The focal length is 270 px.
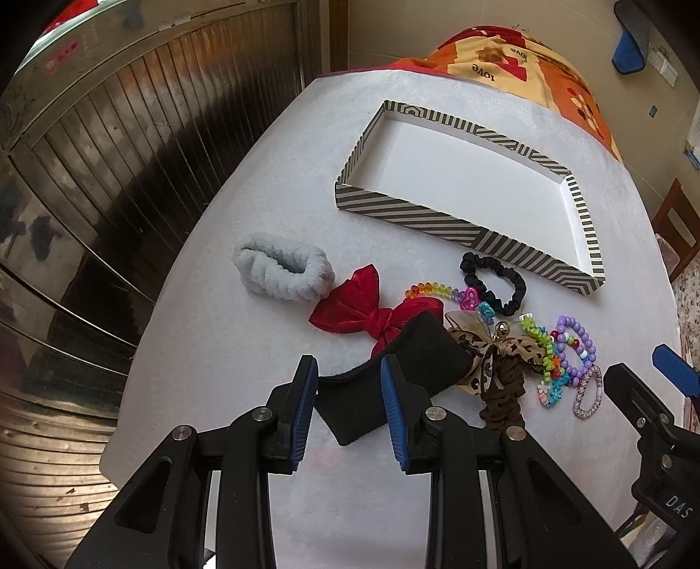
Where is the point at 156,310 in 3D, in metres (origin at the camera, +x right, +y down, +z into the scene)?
(-0.193, 0.017, 0.218)

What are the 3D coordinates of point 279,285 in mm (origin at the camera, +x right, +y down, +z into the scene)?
(-51, -6, 190)

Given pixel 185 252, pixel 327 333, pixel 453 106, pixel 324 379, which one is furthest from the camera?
pixel 453 106

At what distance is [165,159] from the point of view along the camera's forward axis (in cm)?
27.8

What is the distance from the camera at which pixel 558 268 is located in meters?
0.224

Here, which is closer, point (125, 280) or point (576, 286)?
point (576, 286)

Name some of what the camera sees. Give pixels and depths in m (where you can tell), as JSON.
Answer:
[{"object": "fluffy grey scrunchie", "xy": [282, 272], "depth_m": 0.192}, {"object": "red satin bow", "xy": [359, 306], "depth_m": 0.211}, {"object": "white table", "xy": [245, 306], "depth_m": 0.225}, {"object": "black band", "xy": [430, 354]}, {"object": "striped tray", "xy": [437, 223], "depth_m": 0.242}]

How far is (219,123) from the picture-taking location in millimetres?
355

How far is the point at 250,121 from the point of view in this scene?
432 mm

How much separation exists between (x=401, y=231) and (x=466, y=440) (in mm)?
227

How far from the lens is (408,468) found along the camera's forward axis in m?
0.065

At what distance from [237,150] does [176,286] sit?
1.118 ft

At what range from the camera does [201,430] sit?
178mm

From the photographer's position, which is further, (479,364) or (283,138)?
(283,138)

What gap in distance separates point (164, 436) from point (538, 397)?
1.125 ft

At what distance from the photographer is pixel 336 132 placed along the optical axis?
33.8 cm

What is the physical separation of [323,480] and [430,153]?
15.42 inches

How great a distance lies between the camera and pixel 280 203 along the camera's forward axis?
27.5 centimetres
